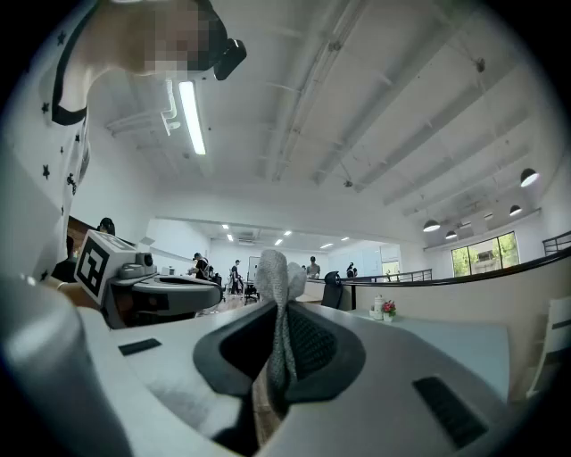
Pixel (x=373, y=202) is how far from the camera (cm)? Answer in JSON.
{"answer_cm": 405}
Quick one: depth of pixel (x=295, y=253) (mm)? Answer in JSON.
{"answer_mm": 5121}
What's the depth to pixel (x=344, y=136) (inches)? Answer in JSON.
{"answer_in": 87}
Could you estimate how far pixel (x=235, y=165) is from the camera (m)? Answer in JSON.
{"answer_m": 2.84}
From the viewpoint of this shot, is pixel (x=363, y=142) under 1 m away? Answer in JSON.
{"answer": false}
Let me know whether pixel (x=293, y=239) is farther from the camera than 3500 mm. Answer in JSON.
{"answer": true}
